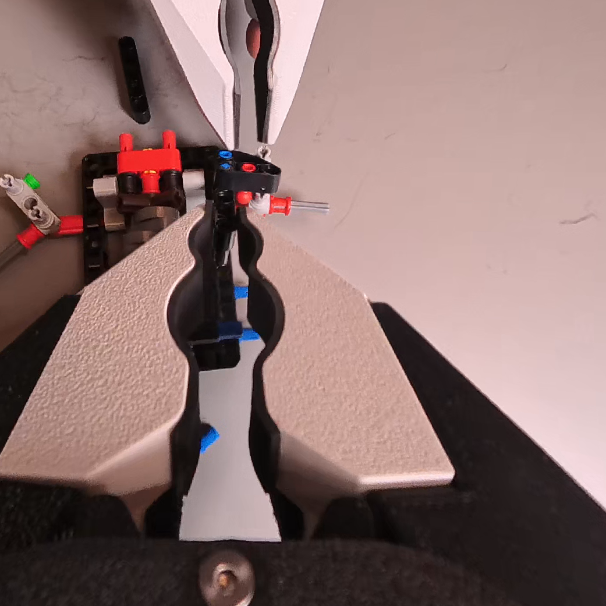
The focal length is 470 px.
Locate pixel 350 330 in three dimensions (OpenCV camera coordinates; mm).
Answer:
(8, 4, 91)

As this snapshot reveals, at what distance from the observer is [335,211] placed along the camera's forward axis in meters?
0.198

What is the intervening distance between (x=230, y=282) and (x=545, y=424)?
5.17 inches

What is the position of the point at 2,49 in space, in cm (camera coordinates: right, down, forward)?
(-13.5, -11.5, 18.2)

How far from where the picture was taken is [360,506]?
65 mm

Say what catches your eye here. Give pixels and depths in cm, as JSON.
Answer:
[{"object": "loose black beam", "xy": [134, 78], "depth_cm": 18.4}]

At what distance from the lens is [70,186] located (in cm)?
17.9

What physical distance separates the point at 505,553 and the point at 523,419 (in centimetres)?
14.7

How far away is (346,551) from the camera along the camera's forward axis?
57 mm

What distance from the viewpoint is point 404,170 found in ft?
0.679

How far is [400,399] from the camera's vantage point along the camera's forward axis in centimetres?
8.0

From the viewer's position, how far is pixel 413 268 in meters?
0.201

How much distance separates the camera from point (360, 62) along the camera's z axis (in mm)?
212
